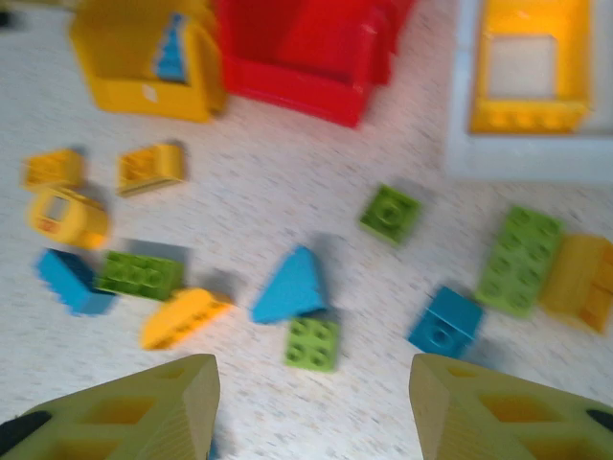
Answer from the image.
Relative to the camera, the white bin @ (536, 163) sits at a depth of 216 mm.
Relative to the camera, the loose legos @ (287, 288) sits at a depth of 242 mm.
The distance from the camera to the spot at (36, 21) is 436 mm.
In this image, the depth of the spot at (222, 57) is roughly 282 mm.
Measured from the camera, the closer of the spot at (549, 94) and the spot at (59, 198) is the spot at (549, 94).
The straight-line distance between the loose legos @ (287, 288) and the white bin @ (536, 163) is 167 mm.
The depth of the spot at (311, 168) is 295 mm.
